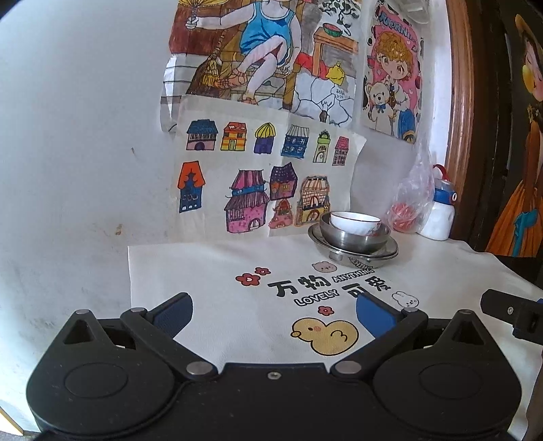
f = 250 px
What distance separates the spot at x=232, y=417 from the white ceramic bowl at x=355, y=222?
A: 820 mm
B: 374 mm

B

How far is the white bottle at x=441, y=217 from me, looking through this camera?
A: 1165 mm
B: 263 mm
C: 553 mm
D: 2454 mm

C

How much distance separates the camera from the spot at x=186, y=337?
A: 124 mm
B: 218 mm
C: 383 mm

B

I'm checking: the white tablecloth at x=210, y=268 further than 500 mm from the camera?
A: Yes
B: No

B

Work out how far the shallow steel plate at x=353, y=254 is from the camera's viewpoint.
A: 373 mm
B: 249 mm

A

Tell me the distance between the shallow steel plate at x=353, y=254 and the white tablecloth at x=210, y=268.
A: 211 mm
B: 70 mm
C: 40 mm
D: 122 mm

A

How far off is the white ceramic bowl at x=355, y=222 from whoever took this picture?
A: 386 mm
B: 1385 mm
C: 731 mm

A

i need the depth for the spot at x=232, y=417
A: 22 mm
B: 165 mm
C: 43 mm
D: 84 mm

C

